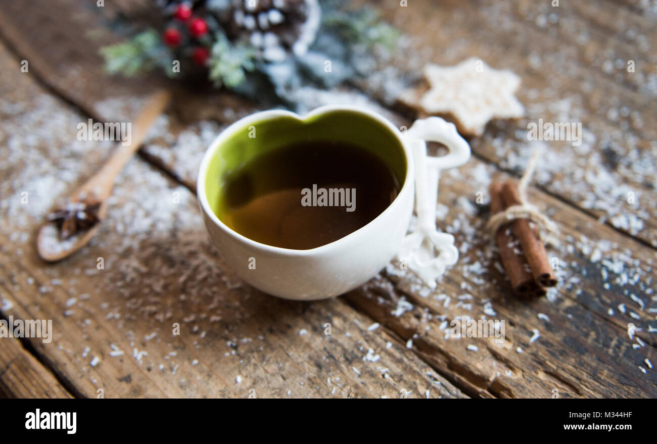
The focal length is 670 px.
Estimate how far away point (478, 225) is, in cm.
37.2
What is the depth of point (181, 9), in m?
0.417
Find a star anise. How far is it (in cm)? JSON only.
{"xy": [76, 217], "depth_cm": 37.1}
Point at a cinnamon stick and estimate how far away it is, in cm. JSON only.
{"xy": [508, 249], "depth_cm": 35.2}
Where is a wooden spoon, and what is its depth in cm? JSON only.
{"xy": [101, 185], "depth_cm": 38.7}
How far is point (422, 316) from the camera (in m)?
0.340
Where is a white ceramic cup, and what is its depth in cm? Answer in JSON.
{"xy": [358, 244], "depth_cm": 29.2}
